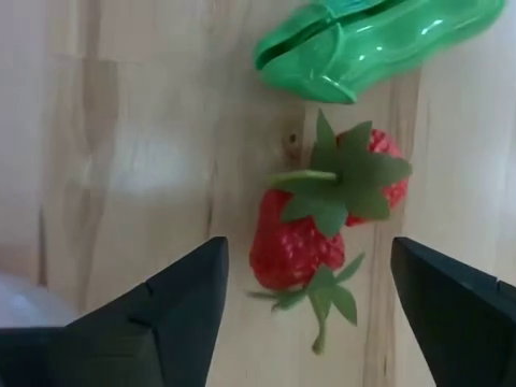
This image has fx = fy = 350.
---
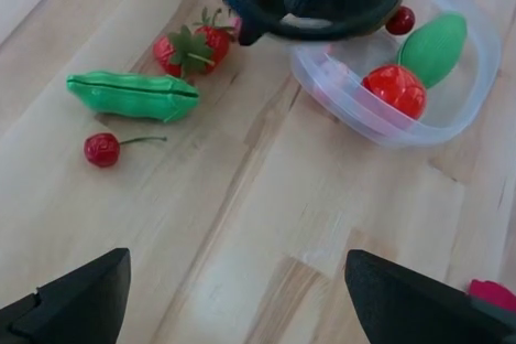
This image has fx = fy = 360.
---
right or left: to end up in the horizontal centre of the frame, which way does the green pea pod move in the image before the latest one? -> Left
